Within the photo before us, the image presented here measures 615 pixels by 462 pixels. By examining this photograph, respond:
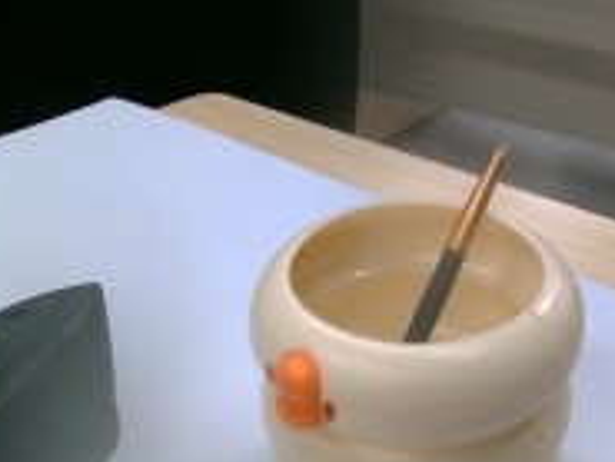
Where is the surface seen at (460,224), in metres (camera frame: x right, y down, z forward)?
(0.052, -0.002, 0.239)

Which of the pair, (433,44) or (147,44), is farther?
(433,44)

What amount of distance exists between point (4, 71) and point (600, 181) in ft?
4.472

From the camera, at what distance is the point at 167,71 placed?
126.2 centimetres

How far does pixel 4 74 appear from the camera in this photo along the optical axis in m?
1.011

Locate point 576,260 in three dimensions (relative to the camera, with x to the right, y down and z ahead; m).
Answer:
(0.162, 0.018, 0.418)

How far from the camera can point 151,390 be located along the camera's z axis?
0.326 m

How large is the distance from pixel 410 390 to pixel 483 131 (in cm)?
199.6

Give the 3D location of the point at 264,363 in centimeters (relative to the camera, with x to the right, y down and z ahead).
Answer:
(-1.2, 3.9, 21.0)

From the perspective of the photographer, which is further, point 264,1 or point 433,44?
point 433,44

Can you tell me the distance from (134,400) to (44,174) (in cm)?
25.6

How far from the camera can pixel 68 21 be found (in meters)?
1.081

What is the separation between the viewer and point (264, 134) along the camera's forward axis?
0.618 meters

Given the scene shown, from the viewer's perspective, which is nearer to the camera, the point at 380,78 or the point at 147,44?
the point at 147,44

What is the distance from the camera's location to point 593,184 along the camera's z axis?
69.22 inches

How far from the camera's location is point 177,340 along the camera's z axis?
1.166ft

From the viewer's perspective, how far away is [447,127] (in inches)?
84.51

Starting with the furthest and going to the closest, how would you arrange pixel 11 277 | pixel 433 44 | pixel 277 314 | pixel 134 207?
1. pixel 433 44
2. pixel 134 207
3. pixel 11 277
4. pixel 277 314

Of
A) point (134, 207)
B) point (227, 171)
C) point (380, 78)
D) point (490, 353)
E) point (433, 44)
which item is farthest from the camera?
point (380, 78)

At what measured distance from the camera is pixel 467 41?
158.9 cm

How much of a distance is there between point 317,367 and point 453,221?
84 millimetres

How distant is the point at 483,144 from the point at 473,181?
154.9cm

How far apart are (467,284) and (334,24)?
3.990 feet
